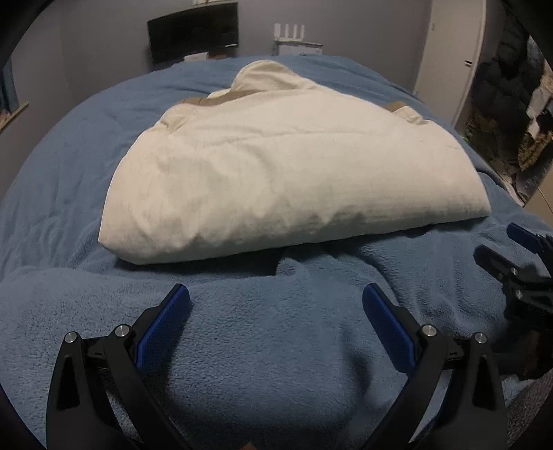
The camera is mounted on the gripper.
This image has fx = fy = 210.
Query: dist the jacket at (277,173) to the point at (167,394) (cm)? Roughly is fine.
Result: 17 cm.
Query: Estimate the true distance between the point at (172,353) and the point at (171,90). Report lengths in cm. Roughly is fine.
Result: 62 cm.
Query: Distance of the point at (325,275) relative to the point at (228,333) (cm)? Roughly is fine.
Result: 9 cm.
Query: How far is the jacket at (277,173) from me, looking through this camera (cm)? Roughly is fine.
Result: 15 cm.
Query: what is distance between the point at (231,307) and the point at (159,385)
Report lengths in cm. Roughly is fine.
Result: 7 cm.
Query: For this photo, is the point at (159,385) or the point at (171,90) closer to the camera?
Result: The point at (159,385).
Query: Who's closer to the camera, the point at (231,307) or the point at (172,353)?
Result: The point at (172,353).
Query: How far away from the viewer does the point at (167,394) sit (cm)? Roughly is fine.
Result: 9 cm.
